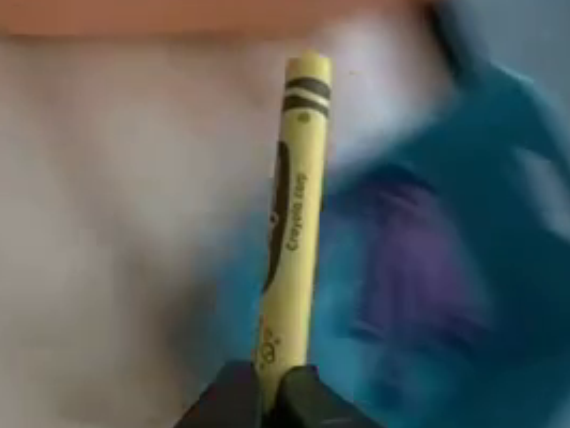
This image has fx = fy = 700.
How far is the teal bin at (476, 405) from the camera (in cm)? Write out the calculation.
Real span ≈ 15.3 cm
Edge pixels: (376, 159), (556, 425)
Apparent span = √((556 − 376)² + (425 − 159)²) = 321 px
Distance = focal length × real span / apparent span = 700 × 15.3 / 321 = 33.4 cm
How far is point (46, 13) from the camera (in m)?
0.258
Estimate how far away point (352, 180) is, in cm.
35.0
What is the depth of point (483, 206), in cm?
36.1
